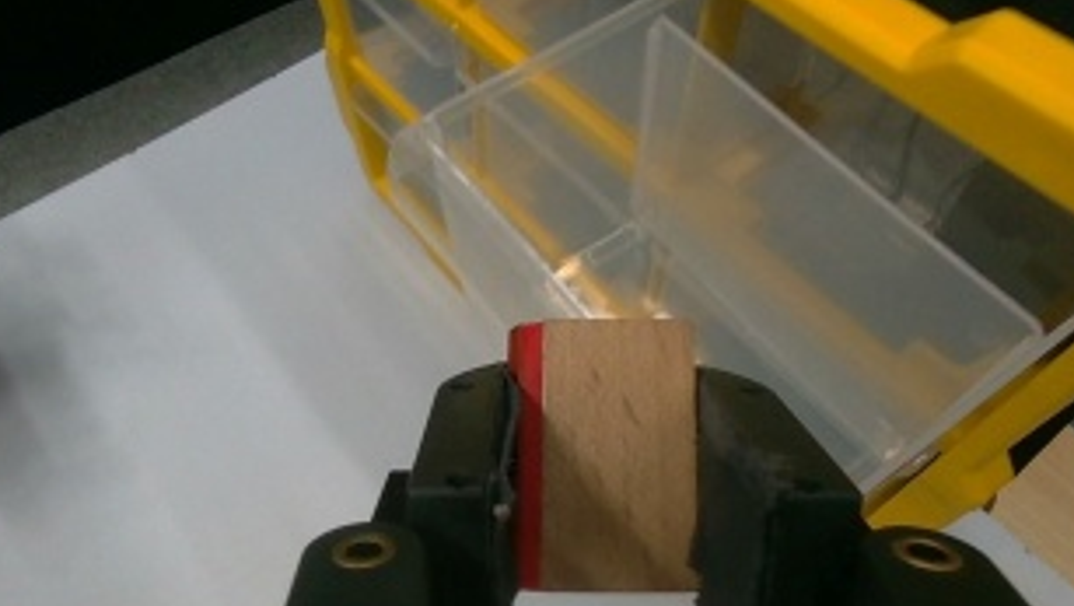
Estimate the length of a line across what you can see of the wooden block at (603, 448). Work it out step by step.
True span: about 3.4 cm
Opposite edges: (603, 320), (603, 590)
Apparent span = 590 - 320 = 270 px
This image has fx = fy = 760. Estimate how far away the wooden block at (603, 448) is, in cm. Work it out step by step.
Depth = focal length * true span / apparent span = 760 * 3.4 / 270 = 9.6 cm
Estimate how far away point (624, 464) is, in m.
0.094
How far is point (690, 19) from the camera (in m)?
0.195
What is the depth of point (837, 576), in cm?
7.4
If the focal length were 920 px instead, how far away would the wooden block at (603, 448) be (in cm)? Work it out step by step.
Depth = focal length * true span / apparent span = 920 * 3.4 / 270 = 11.6 cm
